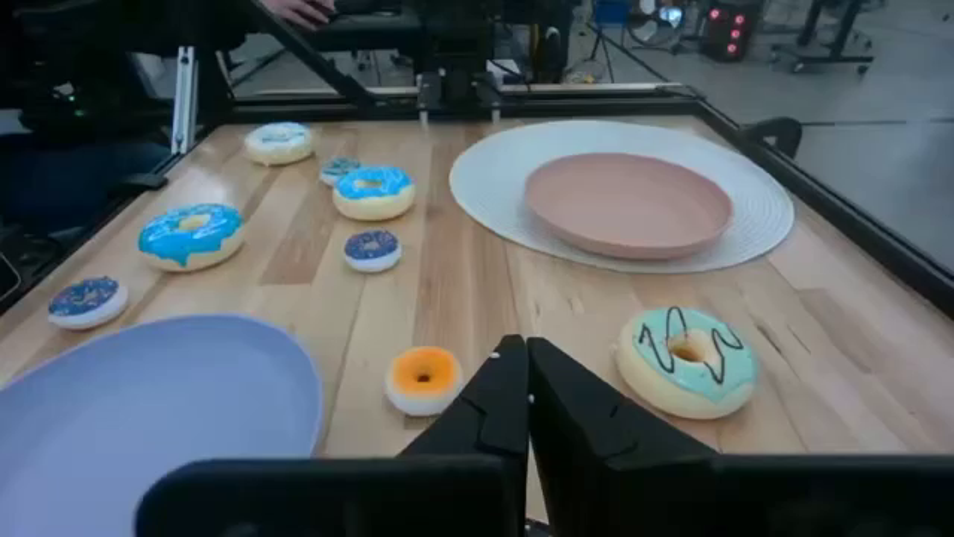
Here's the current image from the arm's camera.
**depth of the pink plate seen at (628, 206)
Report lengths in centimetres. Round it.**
The pink plate seen at (628, 206) sits about 48 centimetres away.

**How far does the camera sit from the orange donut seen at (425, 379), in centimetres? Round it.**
30 centimetres from the camera.

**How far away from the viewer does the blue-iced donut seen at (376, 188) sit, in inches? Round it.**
Roughly 19 inches from the viewpoint.

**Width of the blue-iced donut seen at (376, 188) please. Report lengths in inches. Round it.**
I'd say 3 inches.

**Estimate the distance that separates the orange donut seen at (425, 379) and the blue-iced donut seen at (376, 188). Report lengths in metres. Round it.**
About 0.24 metres, straight-line.

